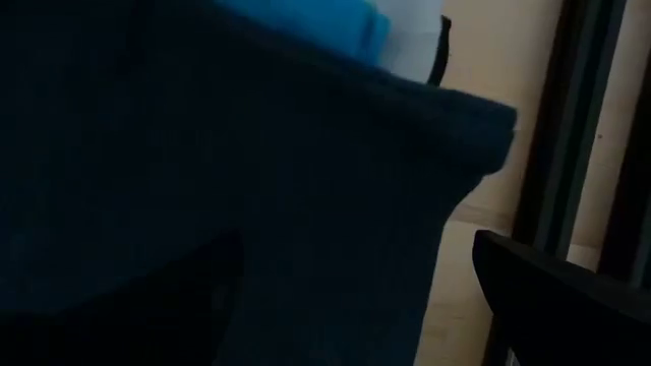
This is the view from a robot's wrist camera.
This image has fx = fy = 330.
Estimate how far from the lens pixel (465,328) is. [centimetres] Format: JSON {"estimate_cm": 19}
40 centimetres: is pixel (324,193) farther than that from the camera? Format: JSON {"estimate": false}
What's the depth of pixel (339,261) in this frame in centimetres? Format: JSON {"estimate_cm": 18}
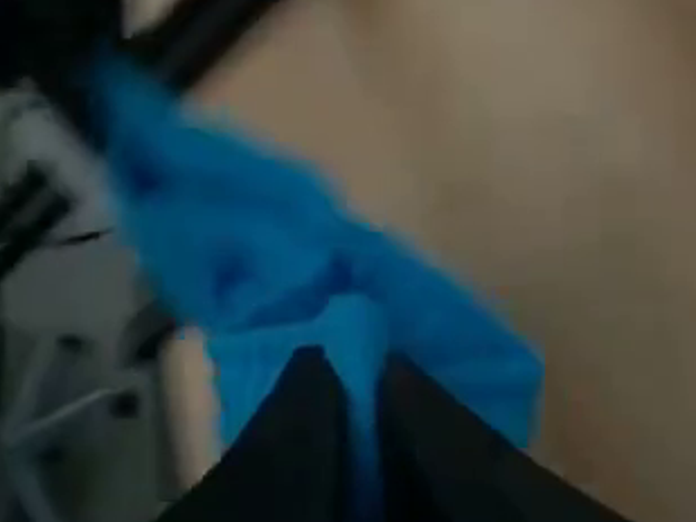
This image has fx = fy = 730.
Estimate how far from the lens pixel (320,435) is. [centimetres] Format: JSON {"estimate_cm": 7}
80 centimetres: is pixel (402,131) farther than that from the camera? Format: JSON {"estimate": false}
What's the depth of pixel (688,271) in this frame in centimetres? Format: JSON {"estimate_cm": 27}
